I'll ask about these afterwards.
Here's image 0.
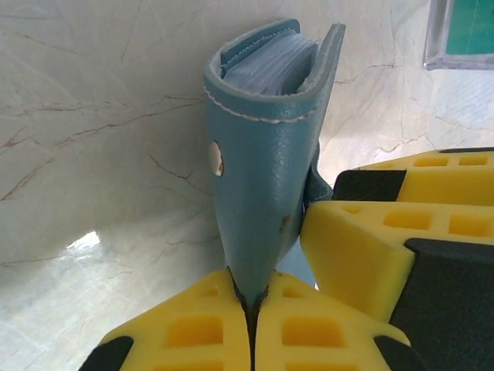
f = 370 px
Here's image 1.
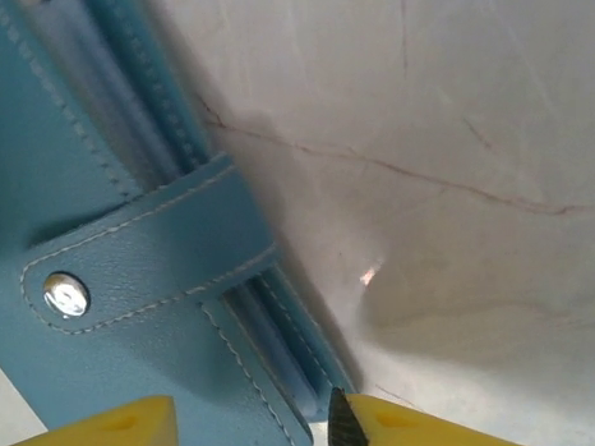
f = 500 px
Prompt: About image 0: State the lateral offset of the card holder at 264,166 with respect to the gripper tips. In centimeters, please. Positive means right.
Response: +0.2

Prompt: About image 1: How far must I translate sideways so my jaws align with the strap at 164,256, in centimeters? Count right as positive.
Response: -1.6

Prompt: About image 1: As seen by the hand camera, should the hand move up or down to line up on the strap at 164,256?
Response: up

